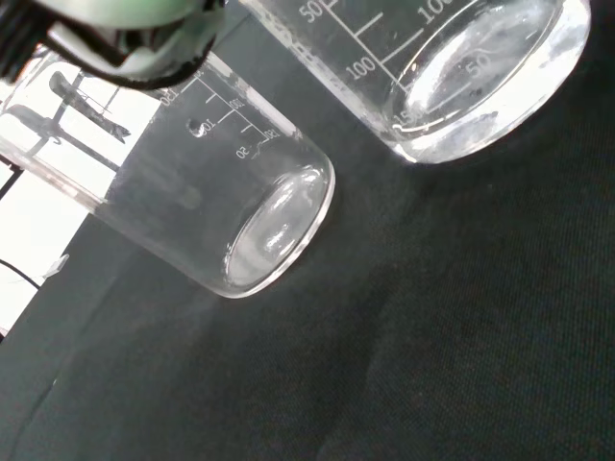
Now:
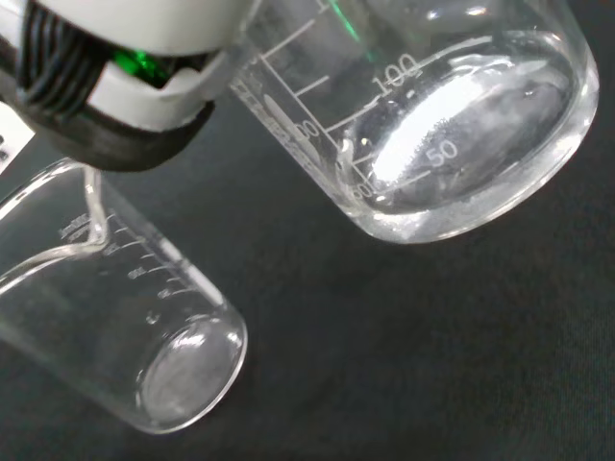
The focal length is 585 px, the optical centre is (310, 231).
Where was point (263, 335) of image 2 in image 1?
[354, 170]
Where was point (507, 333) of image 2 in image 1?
out of view
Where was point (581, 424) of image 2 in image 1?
out of view
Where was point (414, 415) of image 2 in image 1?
[556, 177]
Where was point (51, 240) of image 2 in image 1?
hidden
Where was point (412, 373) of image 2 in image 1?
[550, 132]
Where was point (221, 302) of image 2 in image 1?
[297, 136]
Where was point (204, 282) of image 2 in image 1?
[271, 110]
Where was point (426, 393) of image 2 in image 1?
[572, 146]
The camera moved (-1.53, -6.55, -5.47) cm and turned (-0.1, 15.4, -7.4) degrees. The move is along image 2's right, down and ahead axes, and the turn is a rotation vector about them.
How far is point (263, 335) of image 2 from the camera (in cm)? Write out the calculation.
Same point in image 1: (354, 170)
Lens distortion: small
Without the rotation = (354, 170) rotated by (0.1, -15.4, 7.4) degrees = (203, 164)
Parallax in y = 164 - 335 = -171 px
Pixels from centre = 164 - 231 = -67 px
Depth = (focal length * move down - pixels from centre * move ahead) / parallax = (585 * (-6.55) - (-67) * (-5.47)) / (-171) = (-3831.75 - 366.49) / (-171) = -4198.24 / (-171) = 24.6 cm
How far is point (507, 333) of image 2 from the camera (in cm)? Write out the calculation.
Same point in image 1: out of view, so can't triangulate
Estimated depth ~ 19.0 cm
